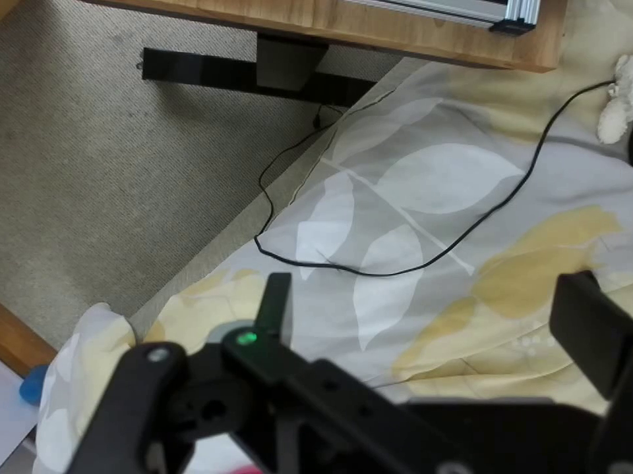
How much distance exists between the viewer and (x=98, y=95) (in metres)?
1.24

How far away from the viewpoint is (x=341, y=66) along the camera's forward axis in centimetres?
122.8

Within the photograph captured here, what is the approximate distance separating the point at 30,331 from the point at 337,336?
102.1 cm

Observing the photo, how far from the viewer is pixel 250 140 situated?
4.203 feet

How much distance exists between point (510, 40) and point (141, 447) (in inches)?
23.21

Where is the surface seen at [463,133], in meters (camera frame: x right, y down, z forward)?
(0.197, -0.139, 0.644)

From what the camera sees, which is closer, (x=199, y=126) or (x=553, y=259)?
(x=553, y=259)

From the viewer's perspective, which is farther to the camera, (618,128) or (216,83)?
(216,83)

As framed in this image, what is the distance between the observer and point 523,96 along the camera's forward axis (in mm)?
653

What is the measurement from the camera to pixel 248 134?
4.196 ft

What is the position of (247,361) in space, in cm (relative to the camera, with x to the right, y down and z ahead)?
(-1.5, 2.7, 10.7)

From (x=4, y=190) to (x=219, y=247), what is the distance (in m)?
0.66

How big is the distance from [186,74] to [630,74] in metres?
0.90

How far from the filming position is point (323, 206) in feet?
2.22

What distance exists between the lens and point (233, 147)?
50.48 inches

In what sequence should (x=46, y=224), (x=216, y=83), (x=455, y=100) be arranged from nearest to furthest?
(x=455, y=100), (x=216, y=83), (x=46, y=224)

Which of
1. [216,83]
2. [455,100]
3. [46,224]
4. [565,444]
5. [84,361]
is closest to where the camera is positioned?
[565,444]

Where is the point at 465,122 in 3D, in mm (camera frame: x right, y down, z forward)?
(201, -155, 648)

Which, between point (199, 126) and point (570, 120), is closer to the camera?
point (570, 120)

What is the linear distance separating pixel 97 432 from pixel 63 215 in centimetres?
134.0

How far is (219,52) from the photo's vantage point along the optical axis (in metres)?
1.25

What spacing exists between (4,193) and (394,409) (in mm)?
1420

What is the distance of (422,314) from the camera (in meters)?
0.66
